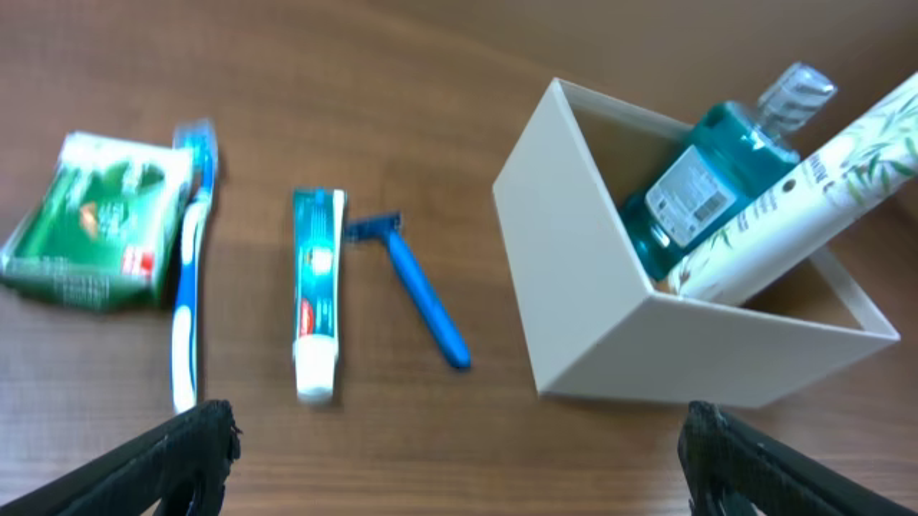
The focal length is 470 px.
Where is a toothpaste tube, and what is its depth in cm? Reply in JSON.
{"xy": [317, 202], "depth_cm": 29.0}
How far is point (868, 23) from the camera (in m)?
0.626
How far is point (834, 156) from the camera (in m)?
0.258
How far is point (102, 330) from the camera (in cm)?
20.6
